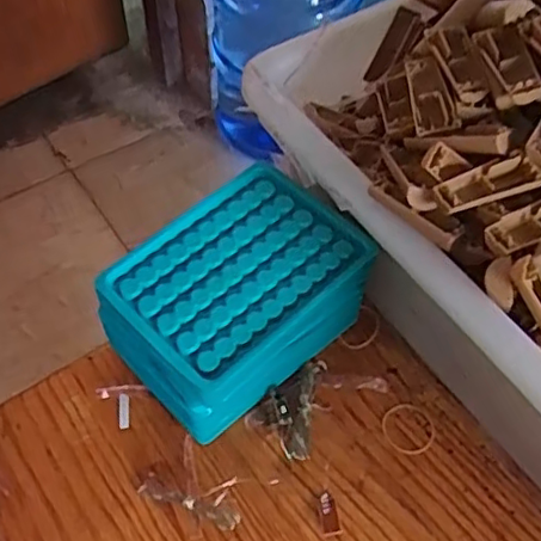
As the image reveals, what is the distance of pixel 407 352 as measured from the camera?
442 mm

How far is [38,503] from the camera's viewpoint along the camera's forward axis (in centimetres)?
38.2

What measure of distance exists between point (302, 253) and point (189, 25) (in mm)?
925

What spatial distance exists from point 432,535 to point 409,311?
0.13 m

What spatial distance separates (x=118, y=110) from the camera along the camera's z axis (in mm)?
1275

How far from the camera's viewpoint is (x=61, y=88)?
1296 millimetres

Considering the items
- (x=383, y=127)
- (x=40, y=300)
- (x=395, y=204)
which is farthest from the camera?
(x=40, y=300)

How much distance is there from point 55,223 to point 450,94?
0.93m

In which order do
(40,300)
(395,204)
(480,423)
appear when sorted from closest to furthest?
1. (395,204)
2. (480,423)
3. (40,300)

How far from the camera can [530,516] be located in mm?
384

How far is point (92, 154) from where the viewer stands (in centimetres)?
123.5

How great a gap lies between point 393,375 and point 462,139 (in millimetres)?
157

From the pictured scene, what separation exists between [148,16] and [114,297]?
98.3 centimetres

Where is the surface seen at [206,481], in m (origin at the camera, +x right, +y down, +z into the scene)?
(-0.036, 0.120, 0.393)

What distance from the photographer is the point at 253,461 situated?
398 mm

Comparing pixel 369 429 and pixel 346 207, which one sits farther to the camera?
pixel 369 429

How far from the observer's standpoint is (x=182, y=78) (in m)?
1.30

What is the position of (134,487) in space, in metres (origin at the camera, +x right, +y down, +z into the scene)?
(-0.076, 0.122, 0.388)

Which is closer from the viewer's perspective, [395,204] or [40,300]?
[395,204]

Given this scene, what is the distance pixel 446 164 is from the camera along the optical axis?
334mm

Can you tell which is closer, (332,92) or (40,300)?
(332,92)

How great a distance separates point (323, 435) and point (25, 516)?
0.17 metres

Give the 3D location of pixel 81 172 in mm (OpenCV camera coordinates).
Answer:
(-330, -171, 1225)
